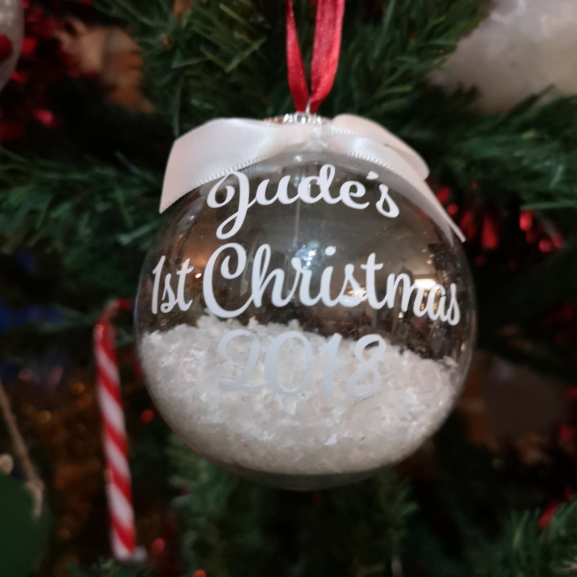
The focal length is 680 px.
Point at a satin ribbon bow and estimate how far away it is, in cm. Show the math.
Position in the image: (296, 137)
Edge pixels: (173, 146), (427, 167)
Span in pixels = √((427 − 173)² + (167 − 146)²) = 255 px
True span ≈ 6.0 cm
Distance from the camera = focal length × true span ÷ span in pixels = 680 × 6.0 ÷ 255 = 16.0 cm
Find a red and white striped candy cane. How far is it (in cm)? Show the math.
Position in the image: (115, 434)
Edge pixels: (105, 307), (124, 559)
Span in pixels = √((124 − 105)² + (559 − 307)²) = 253 px
True span ≈ 8.0 cm
Distance from the camera = focal length × true span ÷ span in pixels = 680 × 8.0 ÷ 253 = 21.5 cm
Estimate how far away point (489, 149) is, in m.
0.18
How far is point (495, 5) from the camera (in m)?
0.18
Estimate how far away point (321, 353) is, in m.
0.14
